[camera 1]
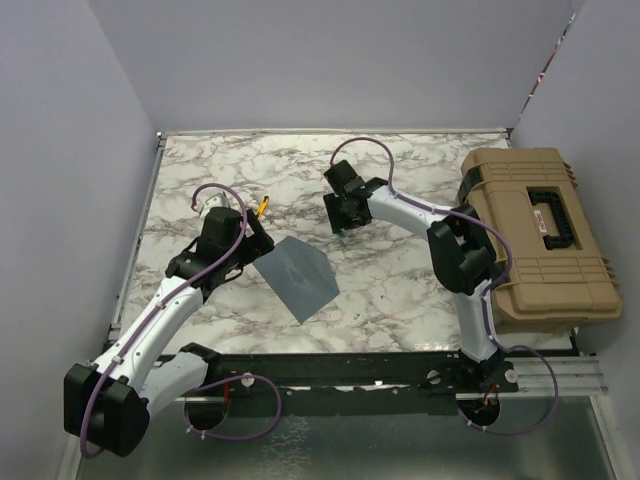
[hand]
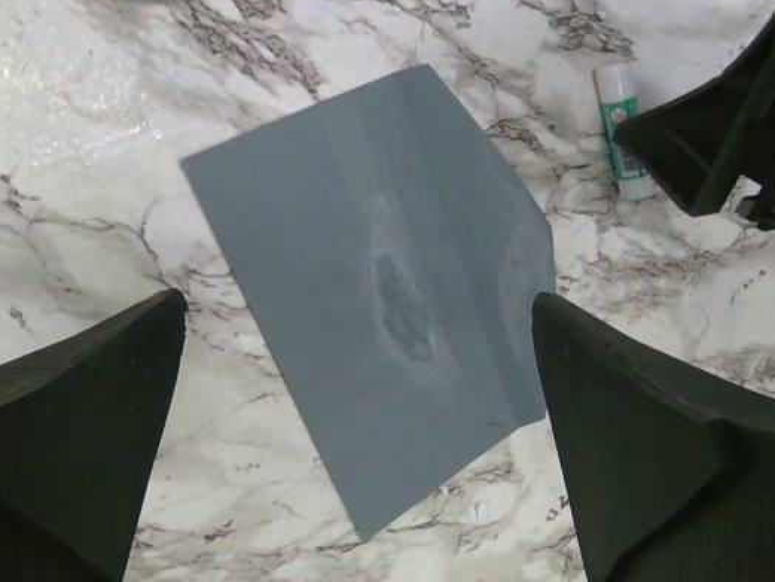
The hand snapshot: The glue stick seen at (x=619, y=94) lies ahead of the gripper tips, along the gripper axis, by 20.9 cm.
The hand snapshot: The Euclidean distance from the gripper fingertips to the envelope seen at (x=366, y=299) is 14.7 cm.
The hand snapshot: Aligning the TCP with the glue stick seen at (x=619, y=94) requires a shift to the right.
